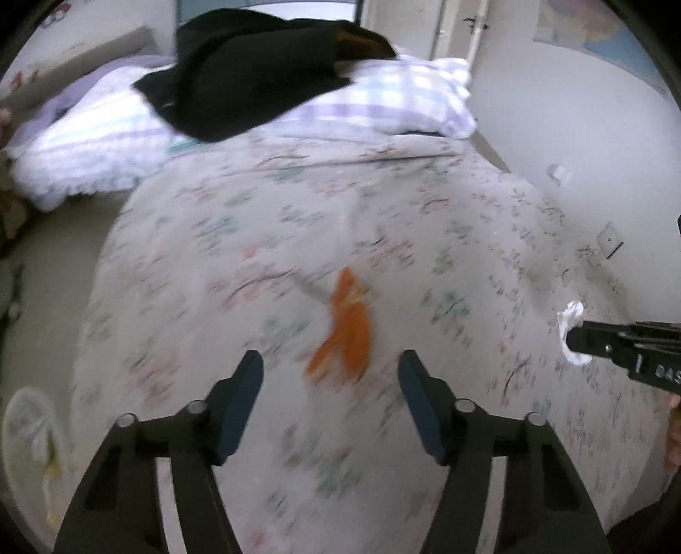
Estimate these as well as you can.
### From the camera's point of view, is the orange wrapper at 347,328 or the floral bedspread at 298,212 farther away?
The floral bedspread.

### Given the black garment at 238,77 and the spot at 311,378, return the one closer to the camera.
The spot at 311,378.

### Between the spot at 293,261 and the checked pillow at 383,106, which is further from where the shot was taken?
The checked pillow at 383,106.

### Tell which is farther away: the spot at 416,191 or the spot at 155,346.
The spot at 416,191.

